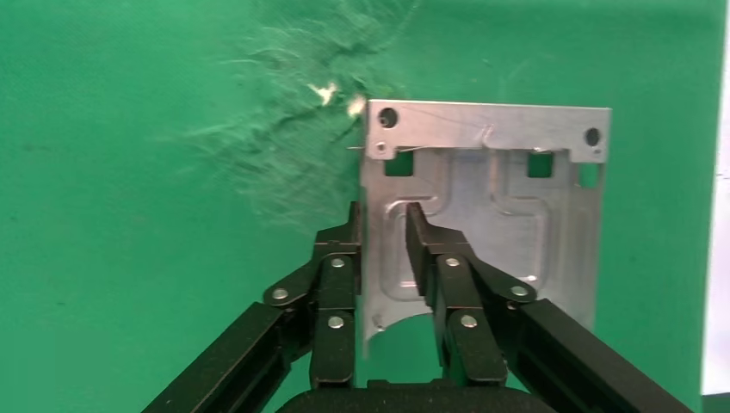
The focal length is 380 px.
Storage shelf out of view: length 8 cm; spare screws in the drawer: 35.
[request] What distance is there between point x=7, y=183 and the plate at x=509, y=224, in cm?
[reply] Approx. 21.5 centimeters
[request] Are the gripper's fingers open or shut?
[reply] The fingers are open.
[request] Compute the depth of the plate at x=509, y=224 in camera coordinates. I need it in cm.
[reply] Approx. 17.9 centimeters
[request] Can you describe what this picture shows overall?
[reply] A black two-fingered gripper reaches in from the bottom of the view towards a thin, silvery sheet-metal part with holes and pressed ridges. The part lies on a green surface that is wrinkled and has a couple of pale worn spots near the part's upper left corner. A strip of something white runs along the right edge.
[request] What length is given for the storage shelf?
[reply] 8 cm
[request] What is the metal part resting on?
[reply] The metal part is resting on a green surface.
